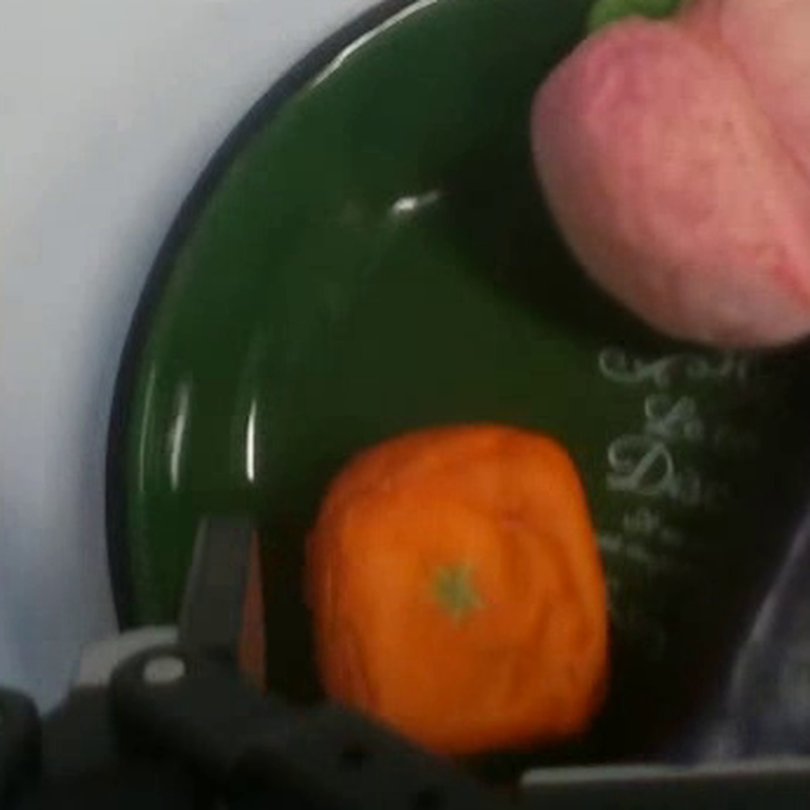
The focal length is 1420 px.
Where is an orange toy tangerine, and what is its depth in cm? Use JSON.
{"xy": [454, 571], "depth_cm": 24.2}
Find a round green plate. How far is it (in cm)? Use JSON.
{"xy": [365, 280], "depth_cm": 30.2}
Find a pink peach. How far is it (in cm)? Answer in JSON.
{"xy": [731, 149], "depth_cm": 25.1}
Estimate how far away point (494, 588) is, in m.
0.241
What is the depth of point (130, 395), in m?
0.271
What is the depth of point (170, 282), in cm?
27.6
